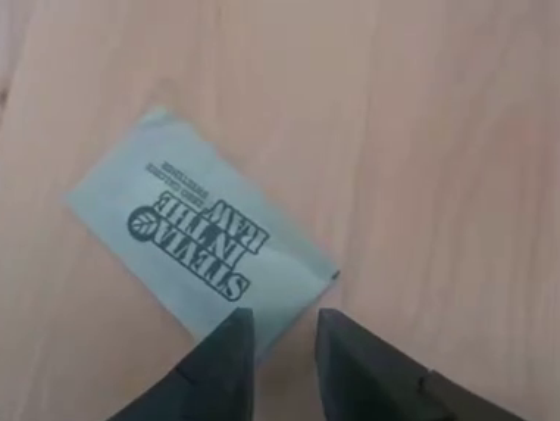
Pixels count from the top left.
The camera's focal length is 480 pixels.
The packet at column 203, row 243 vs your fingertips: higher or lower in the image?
higher
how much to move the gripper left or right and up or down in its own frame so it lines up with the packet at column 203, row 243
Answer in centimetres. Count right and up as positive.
[-1.8, 2.1]
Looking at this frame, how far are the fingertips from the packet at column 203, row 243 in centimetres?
3.0
